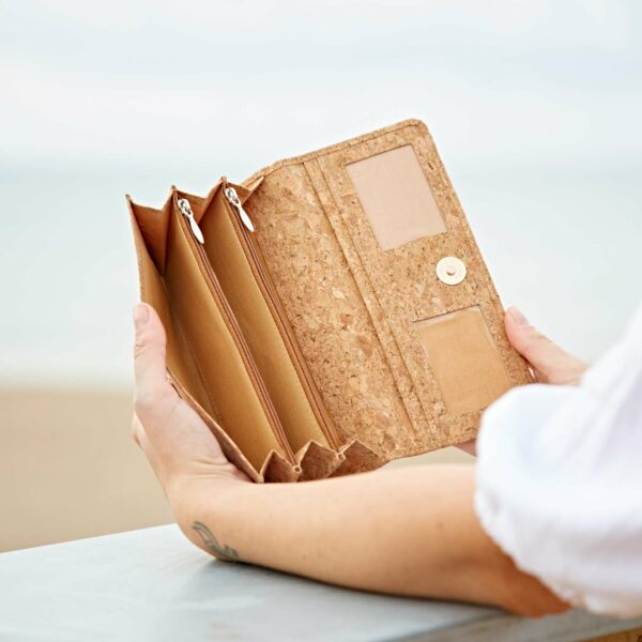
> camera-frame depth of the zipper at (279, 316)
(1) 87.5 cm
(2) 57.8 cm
(1)
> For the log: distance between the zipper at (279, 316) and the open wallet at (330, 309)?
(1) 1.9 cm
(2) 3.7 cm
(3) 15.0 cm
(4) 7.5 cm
(2)
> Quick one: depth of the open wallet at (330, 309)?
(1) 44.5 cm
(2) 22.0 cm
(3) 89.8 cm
(3)
